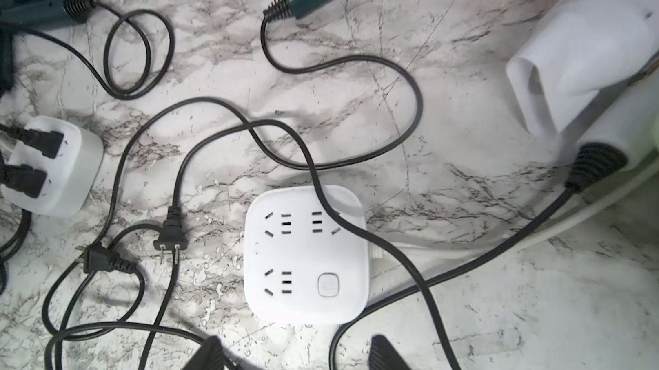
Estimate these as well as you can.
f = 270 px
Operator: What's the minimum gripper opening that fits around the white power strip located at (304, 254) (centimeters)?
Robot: I'd put it at 10.1 cm.
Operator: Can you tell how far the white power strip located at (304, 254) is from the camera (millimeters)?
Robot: I'd say 213 mm.
